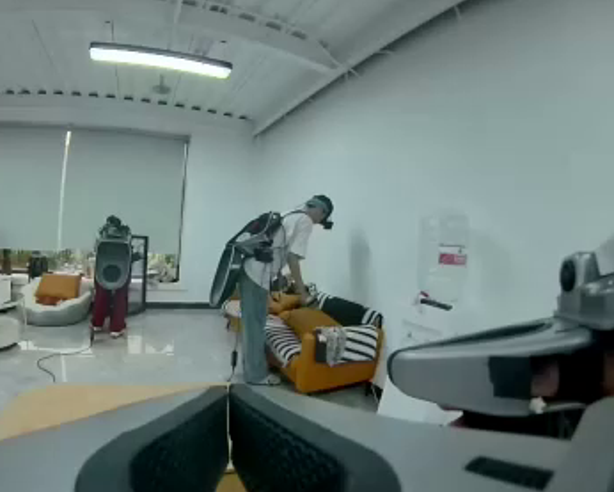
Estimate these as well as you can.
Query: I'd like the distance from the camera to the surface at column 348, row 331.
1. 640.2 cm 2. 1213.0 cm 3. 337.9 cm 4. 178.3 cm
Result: 4
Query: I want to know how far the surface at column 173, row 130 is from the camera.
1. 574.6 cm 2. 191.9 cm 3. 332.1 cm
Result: 3
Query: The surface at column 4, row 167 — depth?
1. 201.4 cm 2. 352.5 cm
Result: 1
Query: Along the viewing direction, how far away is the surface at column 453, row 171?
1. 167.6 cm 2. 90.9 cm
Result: 1
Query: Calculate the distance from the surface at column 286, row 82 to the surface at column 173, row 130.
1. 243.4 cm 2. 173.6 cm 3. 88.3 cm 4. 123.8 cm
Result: 2
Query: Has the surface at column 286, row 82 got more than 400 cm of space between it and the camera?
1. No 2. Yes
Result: 1
